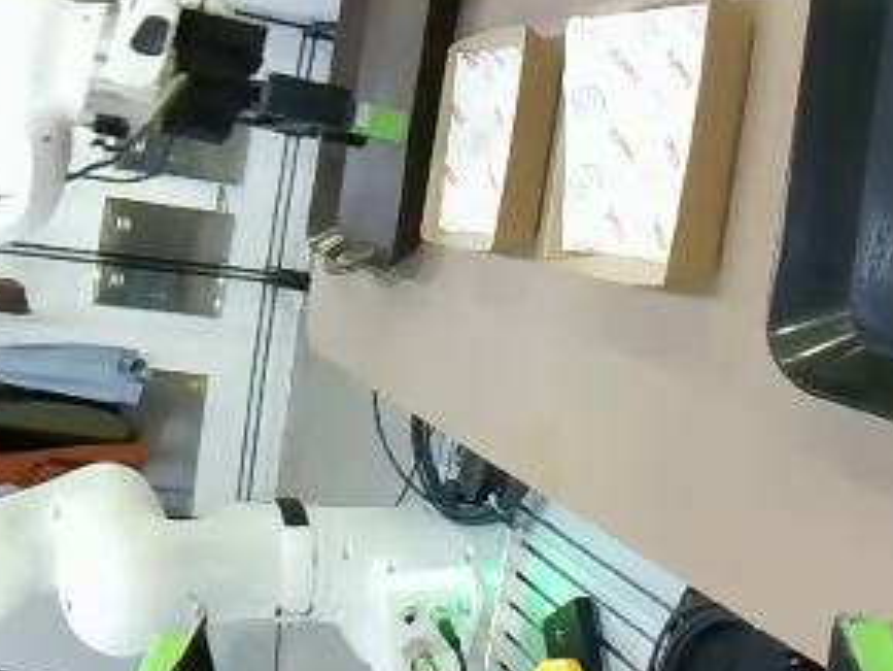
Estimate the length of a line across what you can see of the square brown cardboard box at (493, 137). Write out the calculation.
True size ≈ 14.8 cm
Opposite edges: (477, 249), (510, 28)
Size in the image = √((510 − 477)² + (249 − 28)²) = 223 px
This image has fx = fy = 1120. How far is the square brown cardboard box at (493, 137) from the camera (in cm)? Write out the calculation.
Depth = focal length × true size / size in the image = 1120 × 14.8 / 223 = 74.3 cm
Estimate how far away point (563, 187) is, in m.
0.63
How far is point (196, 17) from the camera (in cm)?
70.2
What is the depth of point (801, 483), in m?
0.45
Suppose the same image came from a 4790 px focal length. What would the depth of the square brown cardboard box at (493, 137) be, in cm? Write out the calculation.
Depth = focal length × true size / size in the image = 4790 × 14.8 / 223 = 317.9 cm
